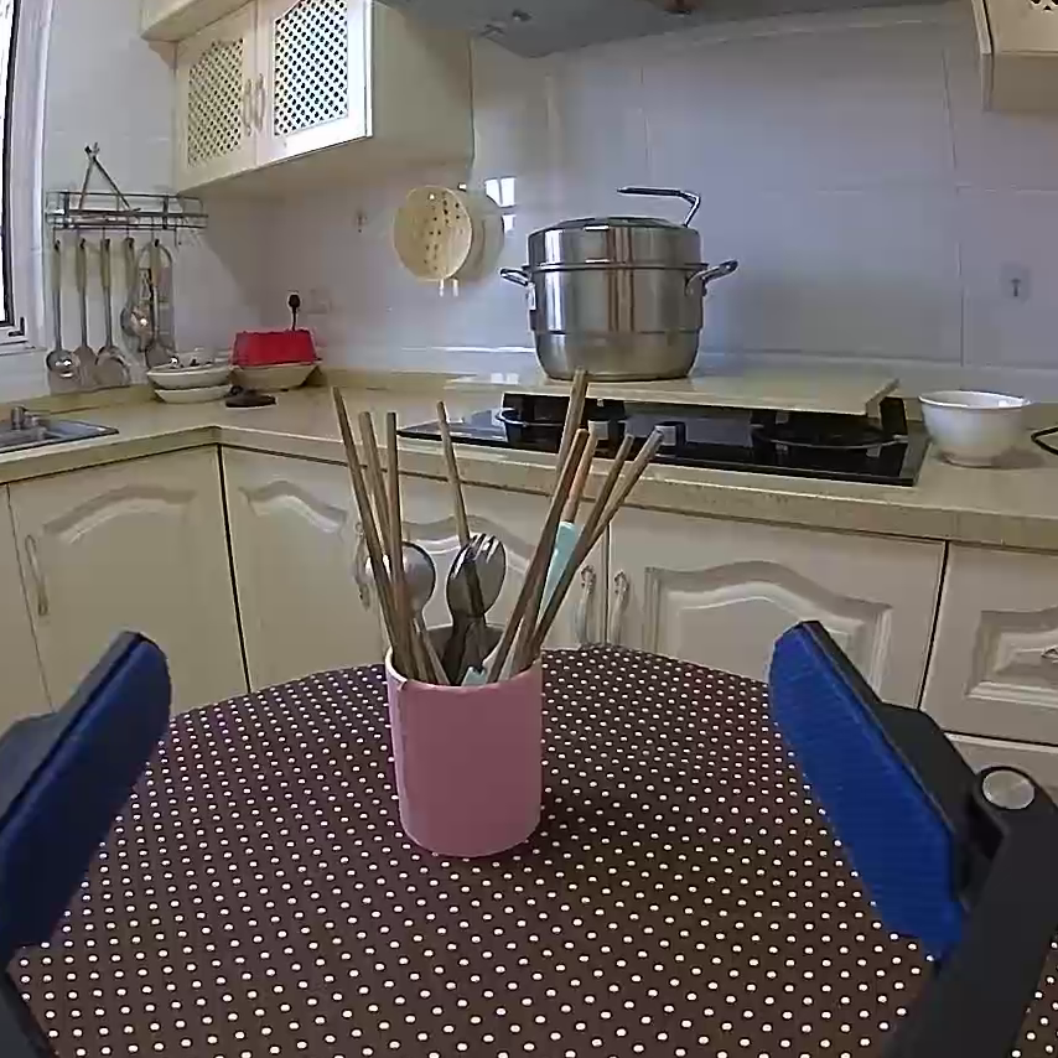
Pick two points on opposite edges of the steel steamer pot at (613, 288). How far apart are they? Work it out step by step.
Real size ≈ 28.7 cm
Edge pixels: (534, 339), (701, 260)
Size in pixels = √((701 - 534)² + (339 - 260)²) = 185 px
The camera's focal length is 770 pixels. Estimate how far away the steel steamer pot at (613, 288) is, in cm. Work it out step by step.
Distance from the camera = focal length · real size / size in pixels = 770 · 28.7 / 185 = 119.5 cm
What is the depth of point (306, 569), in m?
1.30
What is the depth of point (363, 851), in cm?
36.7
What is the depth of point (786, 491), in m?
0.77
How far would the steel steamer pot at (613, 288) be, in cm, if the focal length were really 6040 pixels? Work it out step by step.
Distance from the camera = focal length · real size / size in pixels = 6040 · 28.7 / 185 = 937.0 cm
